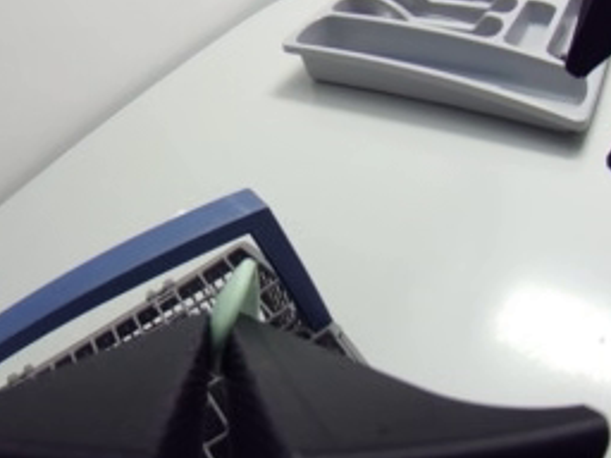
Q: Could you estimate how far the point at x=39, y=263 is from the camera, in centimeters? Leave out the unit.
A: 53.1
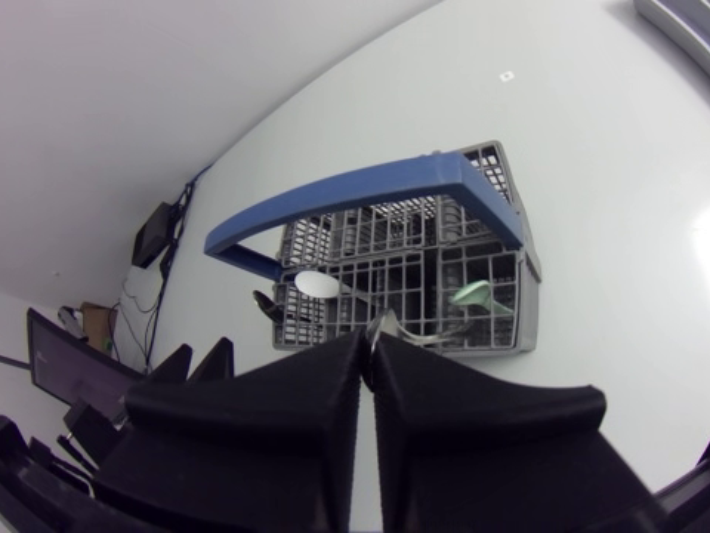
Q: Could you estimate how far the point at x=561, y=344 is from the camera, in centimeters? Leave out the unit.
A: 25.4
